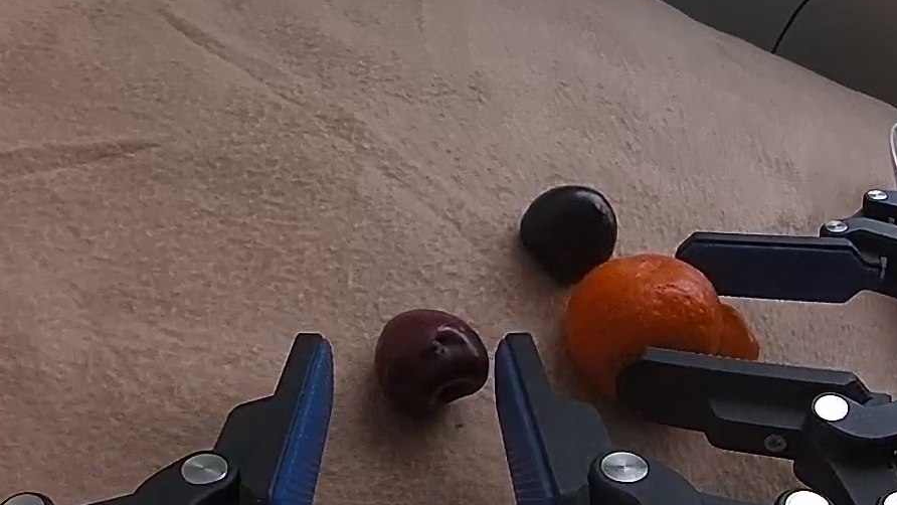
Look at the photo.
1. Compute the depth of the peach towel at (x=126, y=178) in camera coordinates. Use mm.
150mm.
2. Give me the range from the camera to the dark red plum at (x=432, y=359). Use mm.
124mm.
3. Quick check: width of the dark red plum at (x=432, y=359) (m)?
0.024m.
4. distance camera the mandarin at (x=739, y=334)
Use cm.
14.9cm.
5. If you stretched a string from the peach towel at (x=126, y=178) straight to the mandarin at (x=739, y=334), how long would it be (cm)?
17.0cm.
